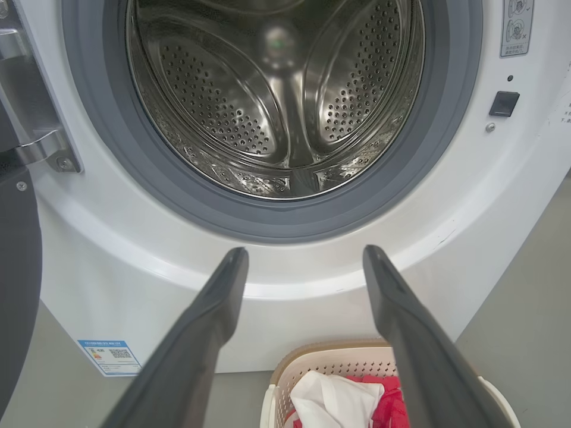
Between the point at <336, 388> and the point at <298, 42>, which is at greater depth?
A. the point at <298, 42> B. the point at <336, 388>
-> A
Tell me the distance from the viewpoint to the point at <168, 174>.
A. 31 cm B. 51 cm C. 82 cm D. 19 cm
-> A
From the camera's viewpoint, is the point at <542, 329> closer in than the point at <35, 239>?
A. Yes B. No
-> B
